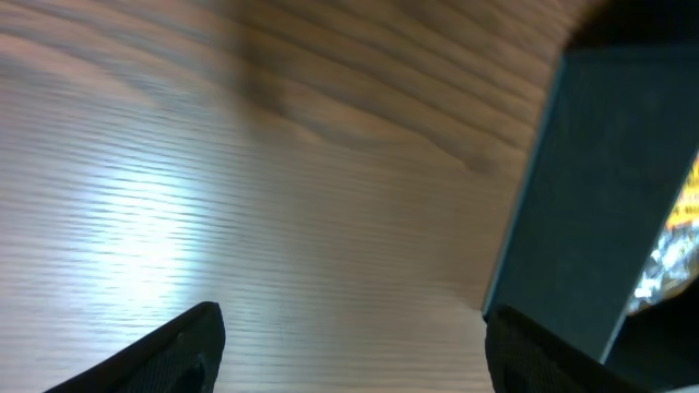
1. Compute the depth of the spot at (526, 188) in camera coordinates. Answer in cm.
Estimated at 22.3 centimeters.
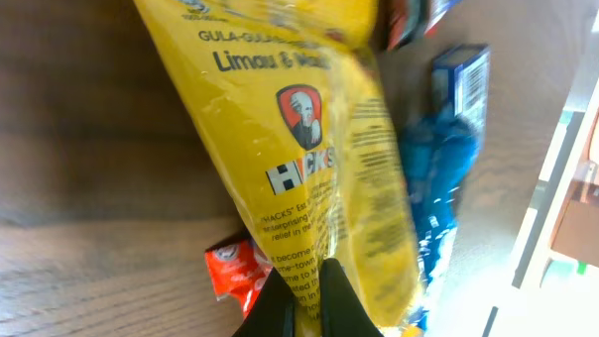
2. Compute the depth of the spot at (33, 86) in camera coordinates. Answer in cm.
Estimated at 8.1 centimeters.
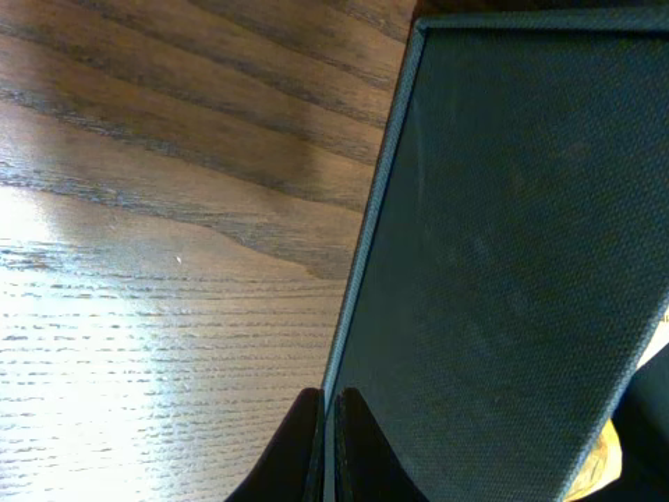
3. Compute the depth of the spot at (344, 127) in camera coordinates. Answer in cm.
Estimated at 12.3 centimeters.
